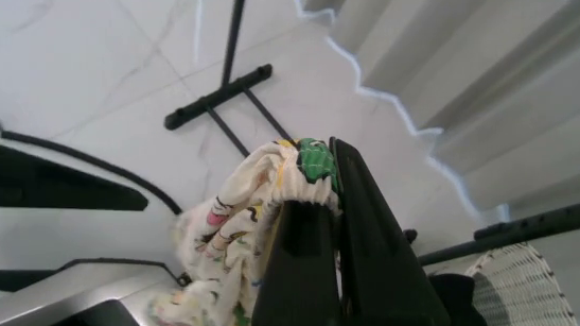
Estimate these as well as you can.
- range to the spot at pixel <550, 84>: 83.8 cm
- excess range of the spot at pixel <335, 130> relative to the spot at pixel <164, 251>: 30.5 cm
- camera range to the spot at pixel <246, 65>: 118.4 cm
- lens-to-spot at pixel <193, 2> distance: 121.3 cm
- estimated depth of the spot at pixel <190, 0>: 121.3 cm
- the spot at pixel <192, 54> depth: 113.3 cm
